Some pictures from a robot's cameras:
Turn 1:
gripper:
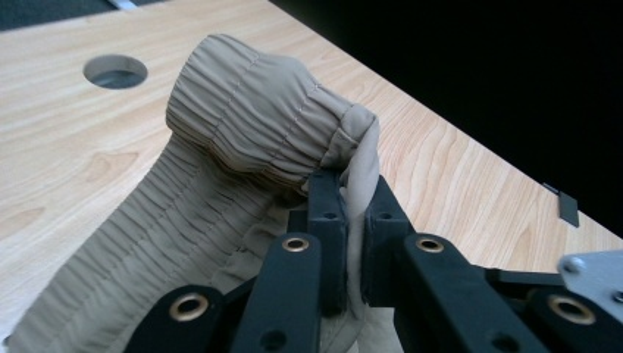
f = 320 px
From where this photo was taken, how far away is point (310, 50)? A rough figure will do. Approximately 40 cm.
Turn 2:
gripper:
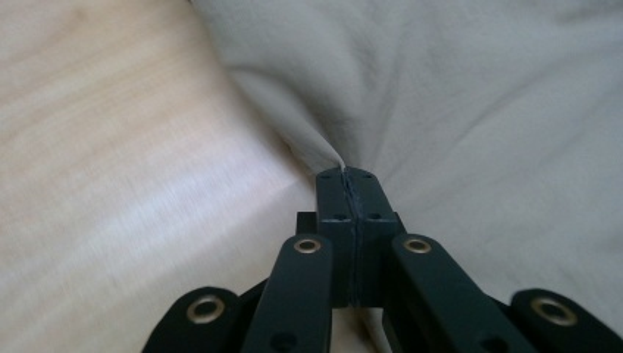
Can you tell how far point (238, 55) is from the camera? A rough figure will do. Point (238, 55) sits about 10 cm away.
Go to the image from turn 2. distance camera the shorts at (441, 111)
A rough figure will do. The shorts at (441, 111) sits about 11 cm away.
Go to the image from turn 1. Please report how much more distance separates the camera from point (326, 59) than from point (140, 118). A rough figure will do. Point (326, 59) is farther by 14 cm.
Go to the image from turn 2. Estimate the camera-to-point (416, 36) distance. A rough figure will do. Estimated at 12 cm.
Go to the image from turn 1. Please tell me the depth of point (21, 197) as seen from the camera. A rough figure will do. About 20 cm from the camera.
